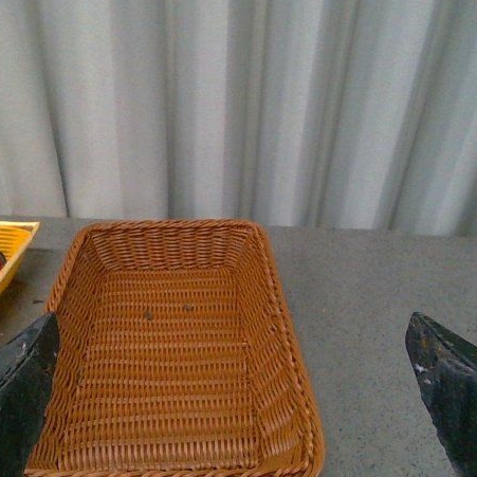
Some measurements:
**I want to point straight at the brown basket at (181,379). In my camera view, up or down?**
down

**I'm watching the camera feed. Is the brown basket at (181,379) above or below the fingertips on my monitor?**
below

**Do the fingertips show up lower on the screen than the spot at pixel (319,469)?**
no

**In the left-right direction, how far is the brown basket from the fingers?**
left by 17 mm

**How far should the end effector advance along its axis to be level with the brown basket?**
202 mm

